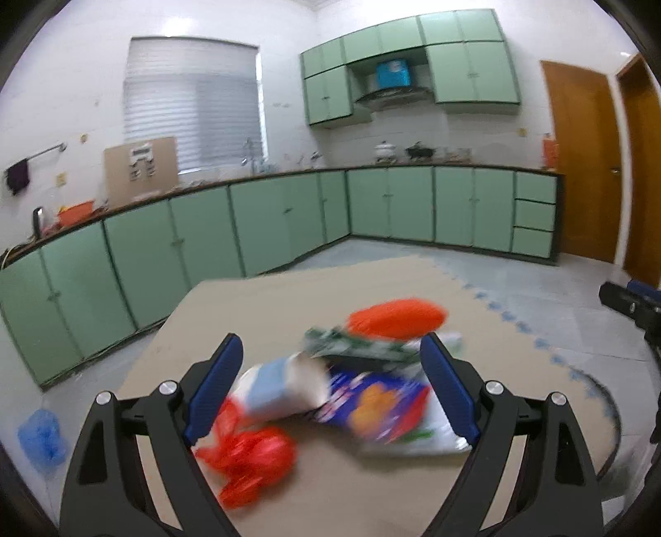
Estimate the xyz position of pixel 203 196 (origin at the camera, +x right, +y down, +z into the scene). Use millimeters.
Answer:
(-823, -478, 1416)

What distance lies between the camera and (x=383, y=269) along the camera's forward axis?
0.53 m

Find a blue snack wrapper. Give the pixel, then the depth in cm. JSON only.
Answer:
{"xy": [371, 403], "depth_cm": 18.6}

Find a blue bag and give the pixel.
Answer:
(41, 437)

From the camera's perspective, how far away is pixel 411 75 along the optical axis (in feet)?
6.65

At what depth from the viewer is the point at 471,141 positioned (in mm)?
2056

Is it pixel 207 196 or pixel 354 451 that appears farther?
pixel 207 196

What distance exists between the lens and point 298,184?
2.03 metres

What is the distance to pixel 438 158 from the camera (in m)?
2.03

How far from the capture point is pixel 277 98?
225.8 cm

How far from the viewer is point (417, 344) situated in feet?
0.89

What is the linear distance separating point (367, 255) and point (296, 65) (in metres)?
2.48

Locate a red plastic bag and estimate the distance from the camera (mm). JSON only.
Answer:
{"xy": [248, 459], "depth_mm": 138}

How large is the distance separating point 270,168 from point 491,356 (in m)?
2.55

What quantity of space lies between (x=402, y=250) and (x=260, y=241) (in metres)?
1.25

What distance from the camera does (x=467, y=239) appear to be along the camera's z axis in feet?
6.56

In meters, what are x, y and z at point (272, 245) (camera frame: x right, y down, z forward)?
(-0.474, -0.206, 1.933)

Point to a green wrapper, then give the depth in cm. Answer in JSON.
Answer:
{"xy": [355, 345], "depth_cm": 25.0}

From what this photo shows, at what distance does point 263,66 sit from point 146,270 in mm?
2369

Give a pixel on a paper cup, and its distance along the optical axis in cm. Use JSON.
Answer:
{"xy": [285, 388], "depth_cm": 18.0}

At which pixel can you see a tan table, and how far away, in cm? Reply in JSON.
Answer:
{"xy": [256, 310], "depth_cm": 42.9}

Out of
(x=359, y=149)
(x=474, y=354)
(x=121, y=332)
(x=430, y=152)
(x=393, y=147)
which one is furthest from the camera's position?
(x=359, y=149)

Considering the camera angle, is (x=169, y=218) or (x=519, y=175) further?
(x=519, y=175)
